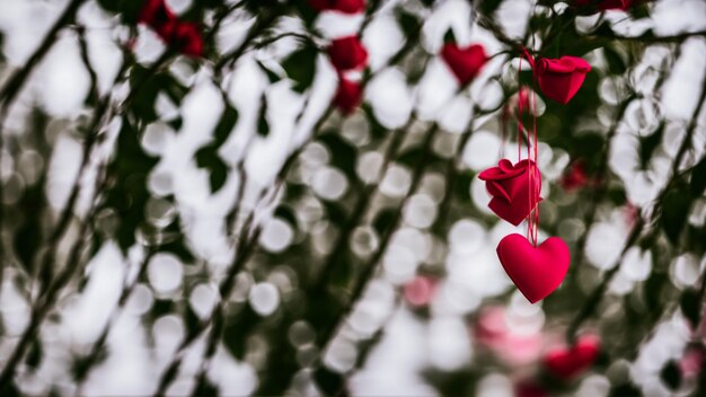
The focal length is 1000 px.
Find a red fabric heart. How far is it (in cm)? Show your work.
Position in the image: (534, 264)
Edges: (497, 247), (563, 278)
Apparent size = √((563 - 497)² + (278 - 247)²) = 73 px
Real size ≈ 5.4 cm
Depth = focal length · real size / apparent size = 1000 · 5.4 / 73 = 74.0 cm
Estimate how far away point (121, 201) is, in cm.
98.4
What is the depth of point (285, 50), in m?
0.949
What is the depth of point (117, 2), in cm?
90.2
